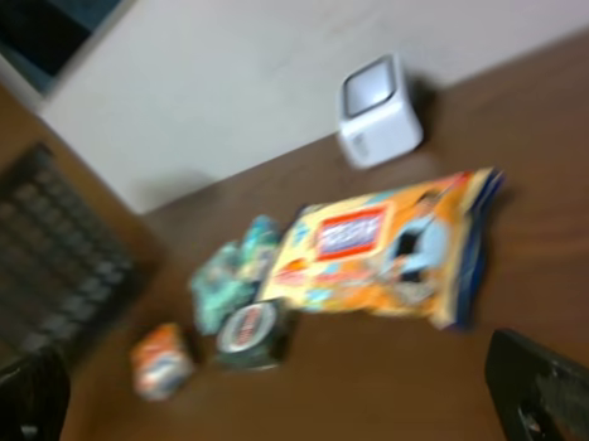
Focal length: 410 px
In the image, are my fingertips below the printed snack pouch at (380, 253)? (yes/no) Yes.
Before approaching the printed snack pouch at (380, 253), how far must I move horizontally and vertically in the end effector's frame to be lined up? 8.4 centimetres right, 7.9 centimetres down.
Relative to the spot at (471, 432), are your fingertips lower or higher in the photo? Higher.
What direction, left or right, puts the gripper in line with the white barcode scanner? Right.
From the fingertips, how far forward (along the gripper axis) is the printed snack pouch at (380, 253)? About 20.6 centimetres.
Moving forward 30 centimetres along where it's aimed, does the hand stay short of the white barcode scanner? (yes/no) Yes.
